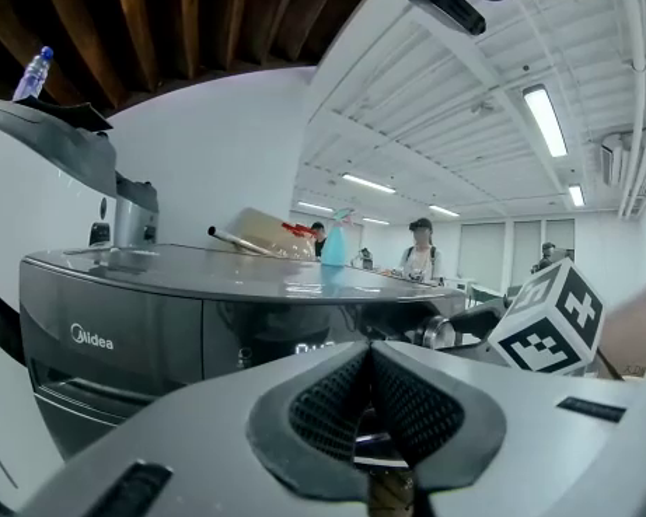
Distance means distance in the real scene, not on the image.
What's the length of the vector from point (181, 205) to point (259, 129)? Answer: 81 cm.
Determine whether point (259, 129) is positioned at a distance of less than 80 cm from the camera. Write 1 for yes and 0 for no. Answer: 0
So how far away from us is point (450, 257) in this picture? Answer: 441 cm.
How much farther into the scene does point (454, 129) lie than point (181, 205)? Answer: 64 cm.
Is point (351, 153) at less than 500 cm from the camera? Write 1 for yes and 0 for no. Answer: 1
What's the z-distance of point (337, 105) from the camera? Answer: 216 cm.
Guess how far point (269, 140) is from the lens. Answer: 159 cm.
